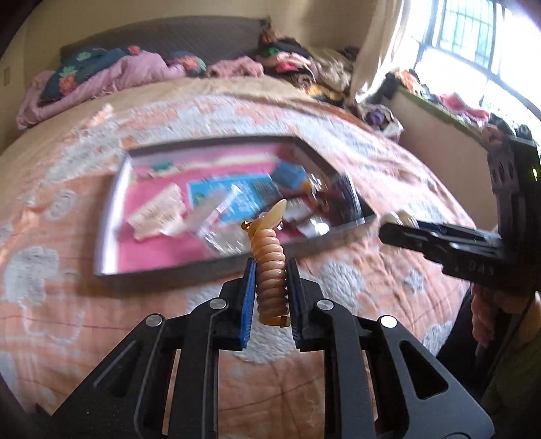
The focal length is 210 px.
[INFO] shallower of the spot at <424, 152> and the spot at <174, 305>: the spot at <174, 305>
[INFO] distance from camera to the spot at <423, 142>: 130.2 cm
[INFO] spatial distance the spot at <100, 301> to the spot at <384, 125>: 175.3 cm
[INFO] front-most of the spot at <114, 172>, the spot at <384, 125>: the spot at <114, 172>
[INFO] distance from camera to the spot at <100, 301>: 13.7 cm
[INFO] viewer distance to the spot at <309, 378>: 13.1 cm
